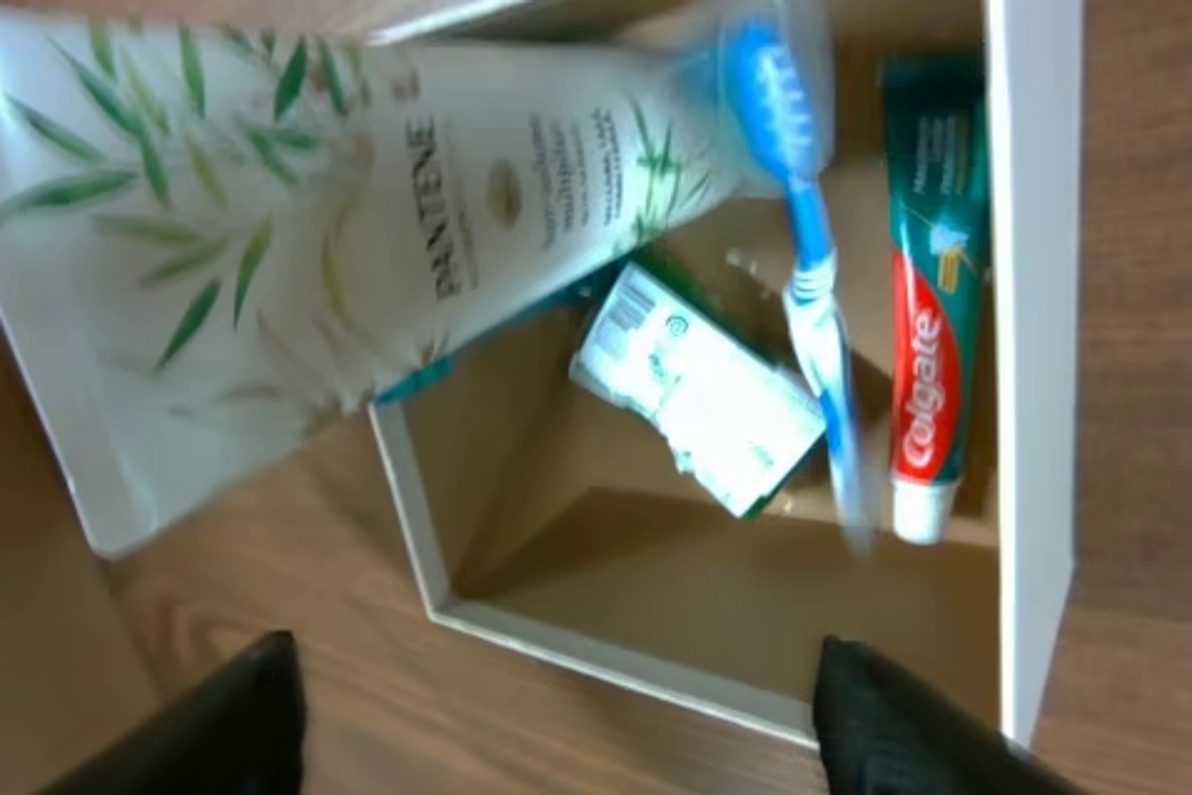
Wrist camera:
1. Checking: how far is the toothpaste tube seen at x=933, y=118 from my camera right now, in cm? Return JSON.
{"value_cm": 21.9}
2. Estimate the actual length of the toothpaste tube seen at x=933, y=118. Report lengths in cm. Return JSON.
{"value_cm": 14.2}
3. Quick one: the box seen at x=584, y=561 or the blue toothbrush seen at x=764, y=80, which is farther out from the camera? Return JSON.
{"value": "box"}
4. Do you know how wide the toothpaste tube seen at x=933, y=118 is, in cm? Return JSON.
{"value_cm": 2.2}
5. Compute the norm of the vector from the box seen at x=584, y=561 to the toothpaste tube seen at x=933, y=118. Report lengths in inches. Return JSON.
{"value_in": 7.3}
